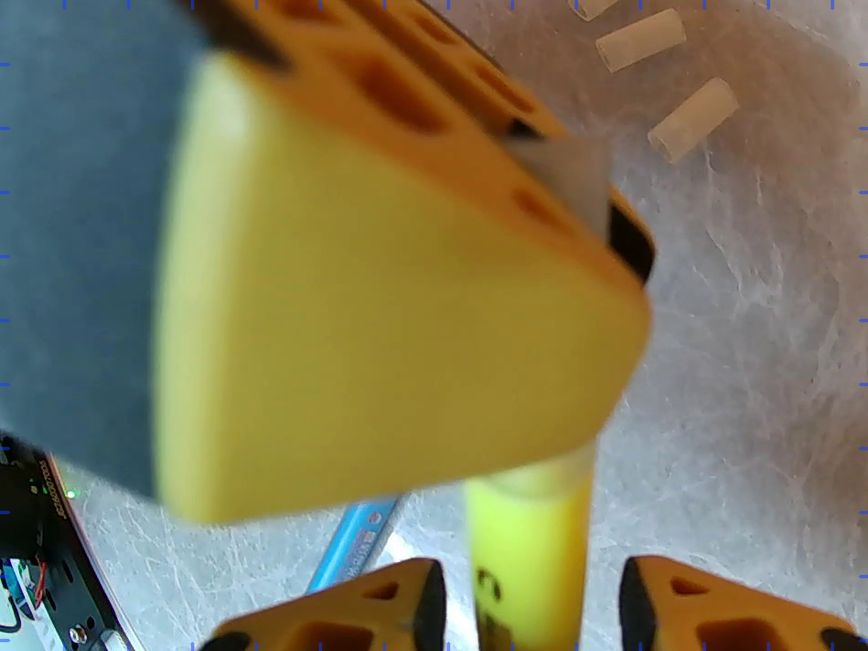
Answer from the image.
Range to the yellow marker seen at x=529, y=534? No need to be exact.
0.07m
